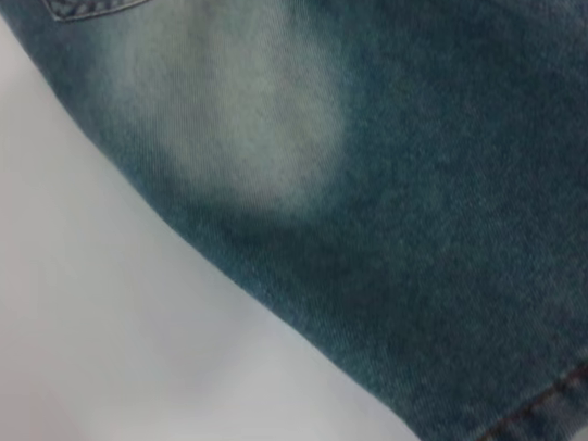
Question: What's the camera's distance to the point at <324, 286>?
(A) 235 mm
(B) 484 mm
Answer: (A)

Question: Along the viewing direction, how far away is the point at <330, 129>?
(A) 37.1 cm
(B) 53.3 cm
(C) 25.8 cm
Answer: (C)

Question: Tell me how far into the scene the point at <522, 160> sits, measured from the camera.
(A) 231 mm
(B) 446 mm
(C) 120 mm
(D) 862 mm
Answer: (A)

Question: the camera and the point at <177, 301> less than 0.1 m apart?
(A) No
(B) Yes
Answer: (A)

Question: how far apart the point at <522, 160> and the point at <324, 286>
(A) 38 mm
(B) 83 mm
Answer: (B)

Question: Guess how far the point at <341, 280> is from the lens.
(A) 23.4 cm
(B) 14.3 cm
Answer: (A)

